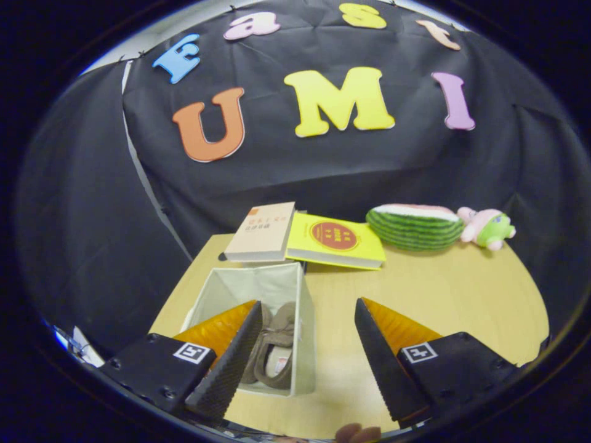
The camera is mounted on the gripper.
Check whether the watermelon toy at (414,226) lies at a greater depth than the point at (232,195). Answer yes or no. No
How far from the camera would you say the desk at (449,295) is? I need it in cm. The depth of the desk at (449,295) is 35.5 centimeters.
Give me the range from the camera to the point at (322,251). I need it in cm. Relative to the camera, the point at (322,251) sits at a depth of 48.5 centimeters.
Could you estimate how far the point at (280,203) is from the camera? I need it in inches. The point at (280,203) has a depth from the camera of 32.1 inches.
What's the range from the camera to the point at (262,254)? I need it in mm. Relative to the camera, the point at (262,254) sits at a depth of 501 millimeters.
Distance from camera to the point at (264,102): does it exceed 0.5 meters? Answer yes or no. Yes
